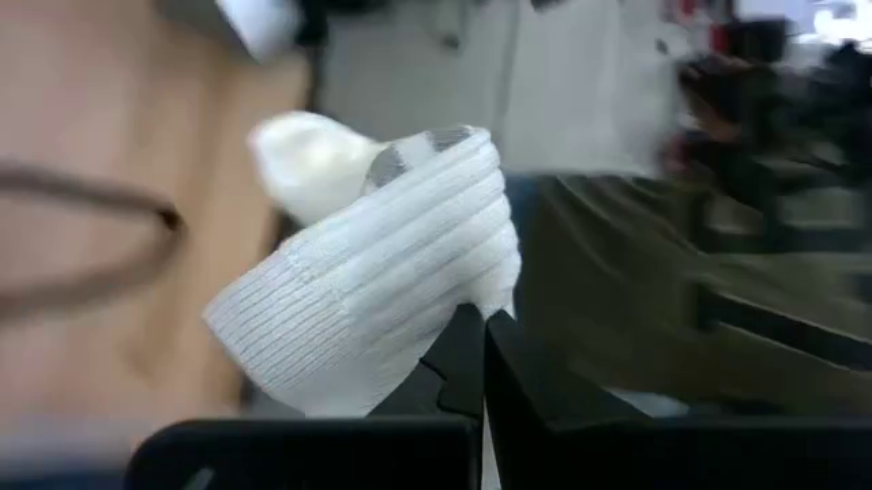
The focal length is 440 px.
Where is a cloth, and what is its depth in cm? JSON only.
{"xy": [329, 320], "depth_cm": 10.6}
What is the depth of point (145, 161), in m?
0.343
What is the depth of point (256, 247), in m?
0.418
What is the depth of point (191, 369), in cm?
37.1
